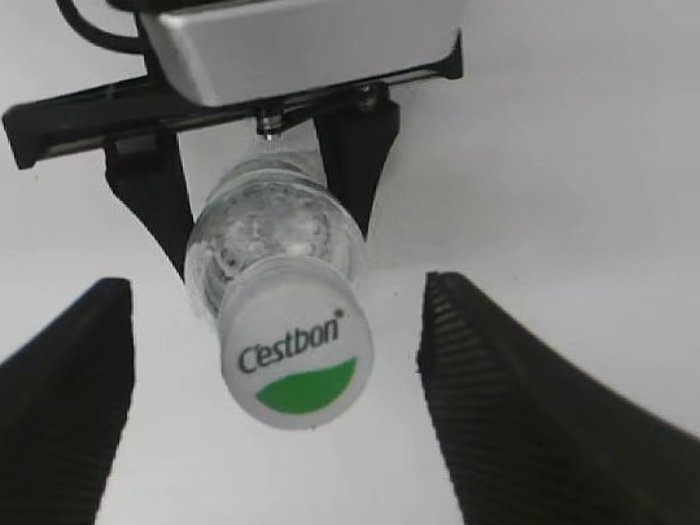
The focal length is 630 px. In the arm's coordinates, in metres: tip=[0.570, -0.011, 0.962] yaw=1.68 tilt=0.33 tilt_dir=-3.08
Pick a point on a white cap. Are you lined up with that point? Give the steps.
White cap: at (294, 357)
Where the gripper would land: (282, 323)
Offset right in the image ~ 0.002 m
Offset up in the image ~ -0.006 m
Image right, in the arm's axes = (cos(yaw), sin(yaw)) = (cos(1.68), sin(1.68)) = (-0.109, 0.994)
Image up, in the arm's axes = (-sin(yaw), cos(yaw)) = (-0.994, -0.109)
Move = offset right * image right + offset up * image up = 0.002 * (-0.109, 0.994) + (-0.006) * (-0.994, -0.109) = (0.006, 0.003) m
New position = tip + move = (0.570, -0.011) + (0.006, 0.003) = (0.576, -0.008) m
Distance to move = sqrt(0.006**2 + 0.003**2) = 0.007 m
Lined up (within 0.02 m)? 0.007 < 0.02, so yes
